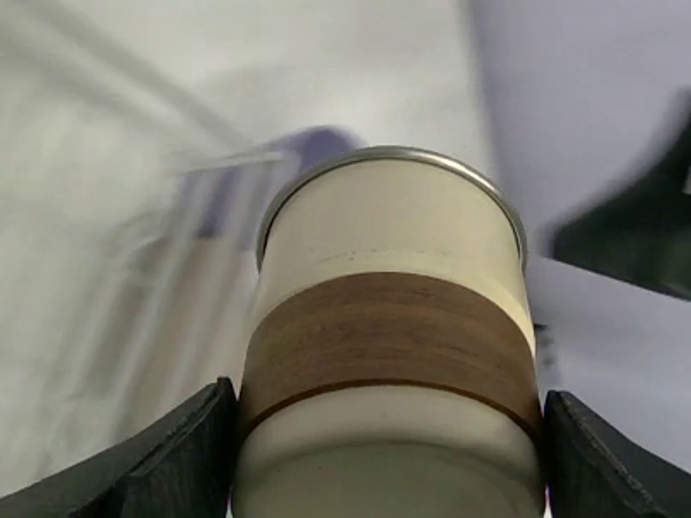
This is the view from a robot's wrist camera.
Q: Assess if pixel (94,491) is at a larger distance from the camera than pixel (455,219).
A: No.
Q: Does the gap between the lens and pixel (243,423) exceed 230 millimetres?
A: No.
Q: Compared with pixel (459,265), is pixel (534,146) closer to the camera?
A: No.
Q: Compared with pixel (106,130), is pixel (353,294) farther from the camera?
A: No.
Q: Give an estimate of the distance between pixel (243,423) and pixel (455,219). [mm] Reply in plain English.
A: The 3D distance between pixel (243,423) and pixel (455,219) comes to 64 millimetres.
